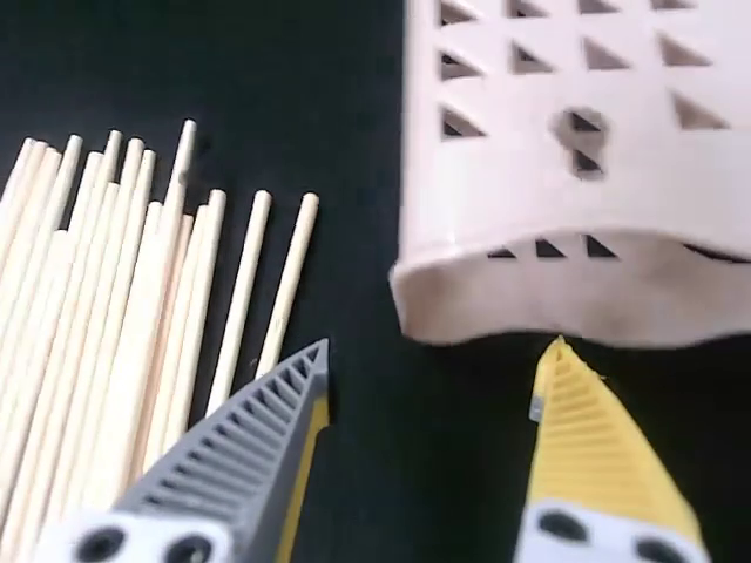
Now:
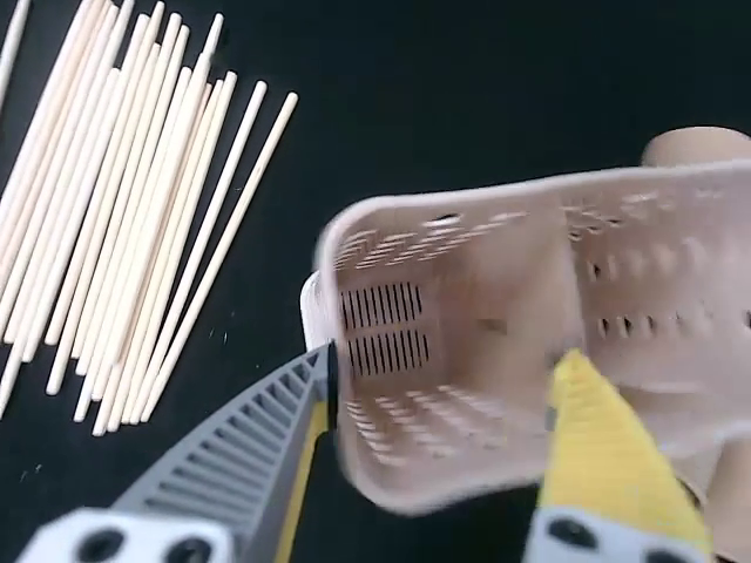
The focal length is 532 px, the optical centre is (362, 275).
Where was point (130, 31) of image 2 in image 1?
[79, 177]
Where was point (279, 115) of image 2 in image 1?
[296, 229]
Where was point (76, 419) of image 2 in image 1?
out of view
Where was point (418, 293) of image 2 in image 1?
hidden
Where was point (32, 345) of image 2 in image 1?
out of view
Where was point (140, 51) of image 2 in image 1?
[91, 199]
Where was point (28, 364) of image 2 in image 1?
out of view
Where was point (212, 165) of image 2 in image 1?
[209, 328]
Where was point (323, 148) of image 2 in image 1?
[370, 257]
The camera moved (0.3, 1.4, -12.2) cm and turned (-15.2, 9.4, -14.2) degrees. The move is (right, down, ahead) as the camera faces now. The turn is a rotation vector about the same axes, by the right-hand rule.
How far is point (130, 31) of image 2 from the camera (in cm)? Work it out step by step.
Match in image 1: (79, 177)
Lens distortion: small
With the camera's turn undone = (79, 177) rotated by (15.2, -9.4, 14.2) degrees = (-26, -100)
Disparity in x = -26 - 130 = -156 px
Pixels from centre = -26 - 362 = -388 px
Depth = (focal length * move right - pixels from centre * move ahead) / disparity = (532 * 0.3 - (-388) * (-12.2)) / (-156) = (159.6 - 4733.6) / (-156) = -4574 / (-156) = 29.3 cm
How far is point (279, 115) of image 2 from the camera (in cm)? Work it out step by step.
Match in image 1: (296, 229)
Lens distortion: small
With the camera's turn undone = (296, 229) rotated by (15.2, -9.4, 14.2) degrees = (231, 48)
Disparity in y = 48 - 115 = -67 px
Pixels from centre = 48 - 275 = -227 px
Depth = (focal length * move down - pixels from centre * move ahead) / disparity = (532 * 1.4 - (-227) * (-12.2)) / (-67) = (744.8 - 2769.4) / (-67) = -2024.6 / (-67) = 30.2 cm
